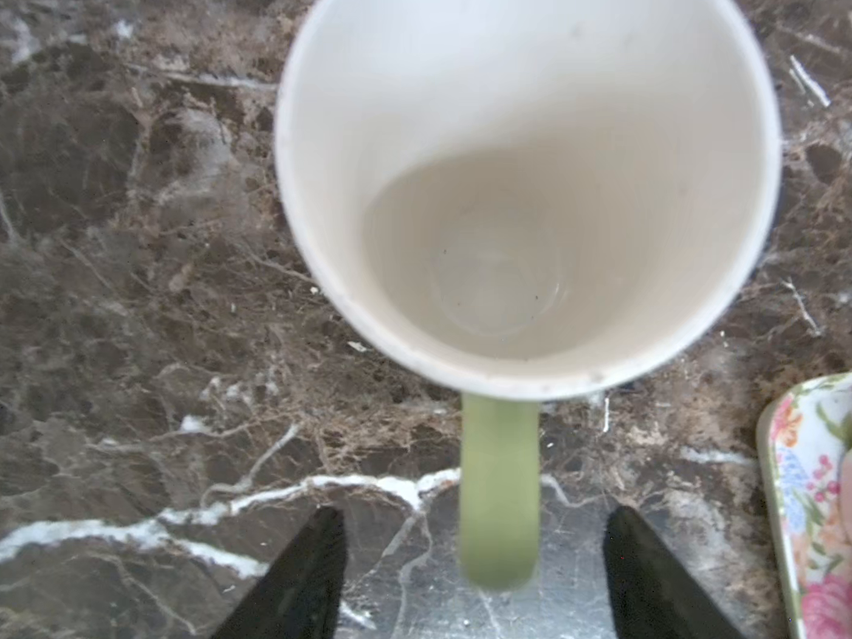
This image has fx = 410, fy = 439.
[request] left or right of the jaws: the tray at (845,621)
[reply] Right
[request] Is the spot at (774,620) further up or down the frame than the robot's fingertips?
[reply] Down
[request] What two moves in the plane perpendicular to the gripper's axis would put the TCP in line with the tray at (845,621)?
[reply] Right: 5.6 inches / down: 3.2 inches
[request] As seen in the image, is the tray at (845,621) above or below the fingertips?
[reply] Below
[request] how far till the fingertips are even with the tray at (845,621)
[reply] 0.9 inches
